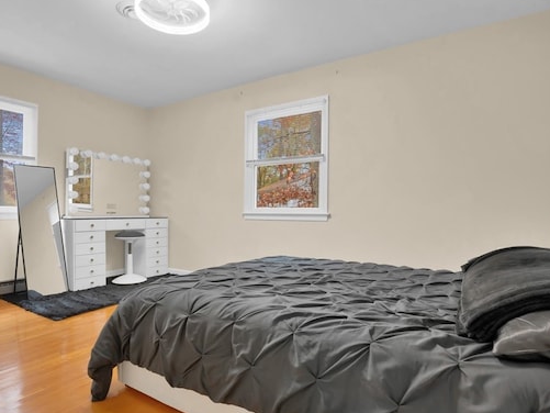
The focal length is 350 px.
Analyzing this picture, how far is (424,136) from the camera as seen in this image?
320 centimetres

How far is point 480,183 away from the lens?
9.75ft

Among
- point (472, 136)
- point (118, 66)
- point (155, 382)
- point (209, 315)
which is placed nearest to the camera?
point (209, 315)

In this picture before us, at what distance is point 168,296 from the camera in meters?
1.64

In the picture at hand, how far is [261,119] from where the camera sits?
4.27 m

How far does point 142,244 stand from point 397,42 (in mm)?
3882

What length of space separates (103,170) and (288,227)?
266cm

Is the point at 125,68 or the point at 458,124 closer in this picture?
the point at 458,124

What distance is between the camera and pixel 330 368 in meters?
1.09

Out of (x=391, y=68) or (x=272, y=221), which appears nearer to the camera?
(x=391, y=68)

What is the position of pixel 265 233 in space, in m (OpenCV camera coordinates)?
(-0.12, 0.33, 4.15)

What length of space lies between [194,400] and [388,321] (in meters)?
0.95

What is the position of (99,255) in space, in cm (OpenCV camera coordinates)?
(-216, 60, 416)

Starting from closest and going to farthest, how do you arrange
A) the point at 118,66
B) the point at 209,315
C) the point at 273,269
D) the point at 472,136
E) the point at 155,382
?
the point at 209,315, the point at 155,382, the point at 273,269, the point at 472,136, the point at 118,66

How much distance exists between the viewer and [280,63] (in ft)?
12.2

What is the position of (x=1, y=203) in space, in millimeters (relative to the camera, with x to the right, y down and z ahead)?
(-3041, -29, 3732)

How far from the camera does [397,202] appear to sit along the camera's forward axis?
332 cm

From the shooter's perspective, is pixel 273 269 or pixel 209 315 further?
pixel 273 269

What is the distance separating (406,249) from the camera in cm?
328

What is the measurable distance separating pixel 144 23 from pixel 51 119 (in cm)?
215

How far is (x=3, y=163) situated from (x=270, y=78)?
3.15m

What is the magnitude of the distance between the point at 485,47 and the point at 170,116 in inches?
154

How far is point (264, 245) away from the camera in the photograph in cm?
415
